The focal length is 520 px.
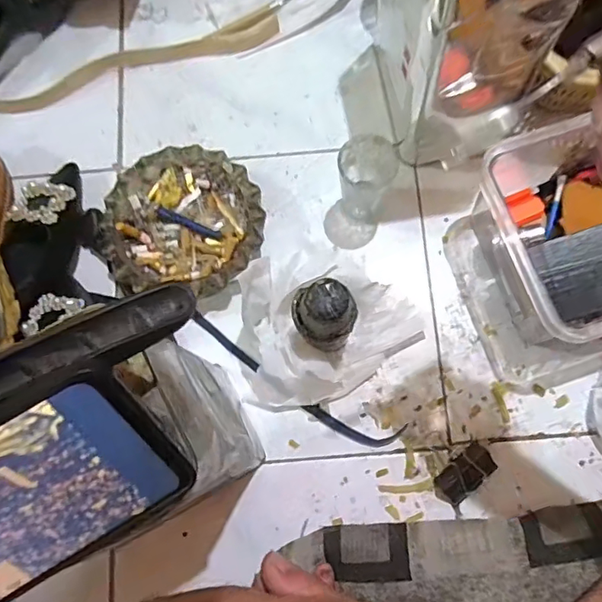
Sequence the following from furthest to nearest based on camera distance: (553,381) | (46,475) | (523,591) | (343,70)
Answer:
(343,70)
(553,381)
(523,591)
(46,475)

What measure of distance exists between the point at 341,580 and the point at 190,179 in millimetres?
378

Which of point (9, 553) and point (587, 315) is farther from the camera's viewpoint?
point (587, 315)

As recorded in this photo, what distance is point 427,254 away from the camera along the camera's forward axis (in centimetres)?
49.7

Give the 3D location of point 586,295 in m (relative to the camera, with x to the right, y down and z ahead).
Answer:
(0.223, -0.004, 0.392)

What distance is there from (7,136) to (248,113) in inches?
9.84

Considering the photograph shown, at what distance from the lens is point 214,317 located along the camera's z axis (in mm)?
490

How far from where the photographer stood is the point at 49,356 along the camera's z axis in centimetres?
22.0

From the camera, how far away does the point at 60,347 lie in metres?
0.22

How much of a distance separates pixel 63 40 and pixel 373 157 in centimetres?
38.3

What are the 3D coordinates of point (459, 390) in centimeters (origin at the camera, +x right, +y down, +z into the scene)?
(14.5, 8.2, 46.0)

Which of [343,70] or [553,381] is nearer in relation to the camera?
[553,381]

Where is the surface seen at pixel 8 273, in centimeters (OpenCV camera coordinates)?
(-26.2, -2.4, 47.7)

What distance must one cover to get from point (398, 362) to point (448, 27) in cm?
27.0

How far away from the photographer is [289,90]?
54.9cm

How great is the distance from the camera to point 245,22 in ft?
1.84

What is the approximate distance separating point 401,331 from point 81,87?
1.411ft

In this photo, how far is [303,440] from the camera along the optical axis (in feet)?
1.51

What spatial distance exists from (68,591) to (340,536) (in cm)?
23.6

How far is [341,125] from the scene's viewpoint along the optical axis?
53.3cm

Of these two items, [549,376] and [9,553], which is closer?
[9,553]

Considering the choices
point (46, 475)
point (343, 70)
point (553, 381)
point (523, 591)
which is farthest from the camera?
point (343, 70)

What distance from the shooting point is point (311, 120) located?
53.9 cm
